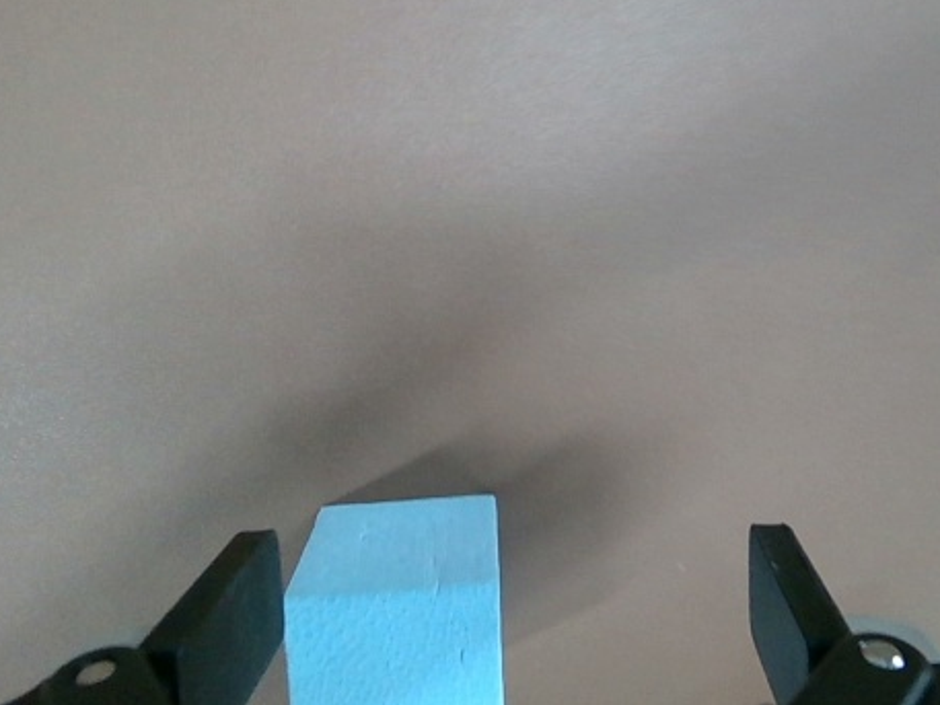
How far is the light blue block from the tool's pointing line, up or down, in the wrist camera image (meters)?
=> down by 0.04 m
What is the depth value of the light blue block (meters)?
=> 0.22 m
